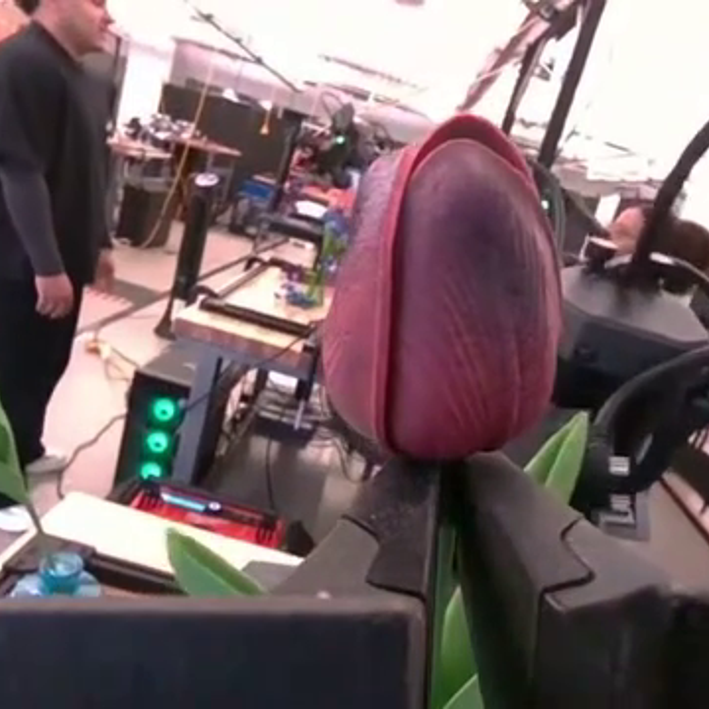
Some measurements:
Question: How big is the dark red tulip located at 444,286 along its longest side, in cm? Roughly is fine.
Answer: 5 cm

Question: What's the actual width across the dark red tulip located at 444,286, in cm? Roughly is fine.
Answer: 3 cm

Question: Camera distance of the person located at 40,180, in cm? Roughly is fine.
Answer: 157 cm

Question: Distance of the dark red tulip located at 444,286 relative to the person located at 40,180, in cm? Roughly is fine.
Answer: 177 cm

